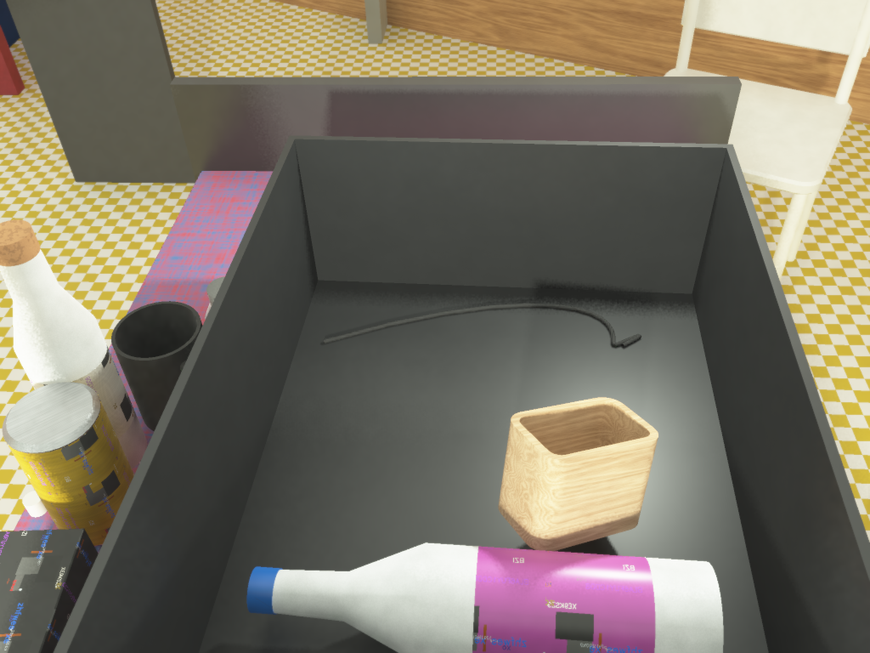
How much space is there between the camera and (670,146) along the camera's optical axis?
715 mm

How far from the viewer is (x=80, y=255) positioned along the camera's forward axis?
2.313 m

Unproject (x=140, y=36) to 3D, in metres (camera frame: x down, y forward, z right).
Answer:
(-0.807, 2.259, -0.822)

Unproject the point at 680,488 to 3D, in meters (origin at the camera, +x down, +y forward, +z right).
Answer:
(0.129, 0.647, 0.196)

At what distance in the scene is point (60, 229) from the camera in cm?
241.1

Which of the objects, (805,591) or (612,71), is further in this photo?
(612,71)

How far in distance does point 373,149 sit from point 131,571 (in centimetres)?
43.5

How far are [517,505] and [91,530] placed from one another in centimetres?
32.1

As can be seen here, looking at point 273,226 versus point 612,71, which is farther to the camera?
point 612,71

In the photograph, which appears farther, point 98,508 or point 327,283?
point 327,283

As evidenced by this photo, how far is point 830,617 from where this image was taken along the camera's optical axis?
0.447 m

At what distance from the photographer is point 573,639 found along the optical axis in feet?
1.619

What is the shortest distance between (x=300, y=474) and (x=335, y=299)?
0.222 meters

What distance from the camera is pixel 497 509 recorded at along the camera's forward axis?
637 mm

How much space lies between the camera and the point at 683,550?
605mm

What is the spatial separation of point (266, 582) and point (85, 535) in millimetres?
131

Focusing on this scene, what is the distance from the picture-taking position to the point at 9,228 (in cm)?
54.5
